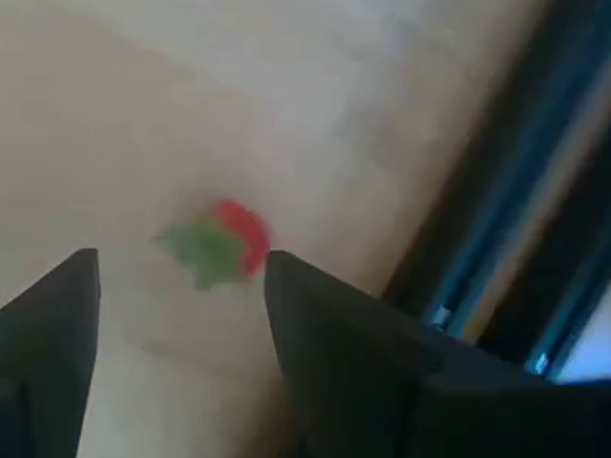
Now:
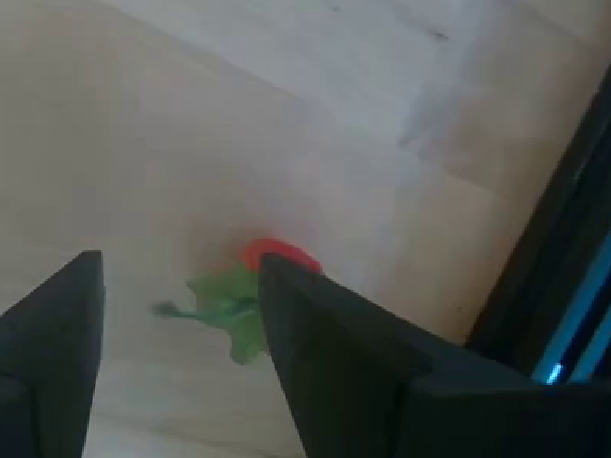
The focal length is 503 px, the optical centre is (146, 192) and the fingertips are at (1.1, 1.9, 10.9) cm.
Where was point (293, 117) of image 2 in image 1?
[251, 112]
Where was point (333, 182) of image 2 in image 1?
[282, 163]
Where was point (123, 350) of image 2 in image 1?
[120, 283]
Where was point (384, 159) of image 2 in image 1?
[321, 148]
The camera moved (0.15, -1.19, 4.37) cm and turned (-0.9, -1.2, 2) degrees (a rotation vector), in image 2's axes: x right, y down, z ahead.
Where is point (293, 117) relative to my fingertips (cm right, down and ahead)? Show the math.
Same point in image 1: (251, 112)
Lens distortion: small
Without the rotation = (251, 112) rotated by (0.9, 1.2, -2) degrees = (259, 100)
Disparity in x = 259 - 293 = -34 px
Pixels from centre = 259 - 146 = 113 px
Depth = (focal length * move right - pixels from centre * move ahead) / disparity = (503 * 0.15 - 113 * 4.37) / (-34) = (75.45 - 493.81) / (-34) = -418.36 / (-34) = 12.3 cm
Right of the camera = (x - centre x) * depth / focal length = (293 - 146) * 12.3 / 503 = 3.6 cm
Down from the camera = (y - centre y) * depth / focal length = (117 - 192) * 12.3 / 503 = -1.8 cm
From the fingertips = (right, down, depth) - fingertips = (3.6, -1.8, 12.3) - (1.1, 1.9, 10.9) = (2.5, -3.7, 1.4) cm
If I closed now, would that point be between the fingertips? no
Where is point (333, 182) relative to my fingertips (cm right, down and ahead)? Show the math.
Same point in image 1: (282, 163)
Lens distortion: small
Without the rotation = (282, 163) rotated by (0.9, 1.2, -2) degrees = (292, 150)
Disparity in x = 292 - 333 = -41 px
Pixels from centre = 292 - 146 = 146 px
Depth = (focal length * move right - pixels from centre * move ahead) / disparity = (503 * 0.15 - 146 * 4.37) / (-41) = (75.45 - 638.02) / (-41) = -562.57 / (-41) = 13.7 cm
Right of the camera = (x - centre x) * depth / focal length = (333 - 146) * 13.7 / 503 = 5.1 cm
Down from the camera = (y - centre y) * depth / focal length = (182 - 192) * 13.7 / 503 = -0.3 cm
From the fingertips = (right, down, depth) - fingertips = (5.1, -0.3, 13.7) - (1.1, 1.9, 10.9) = (4.0, -2.2, 2.8) cm
If I closed now, would that point be between the fingertips? no
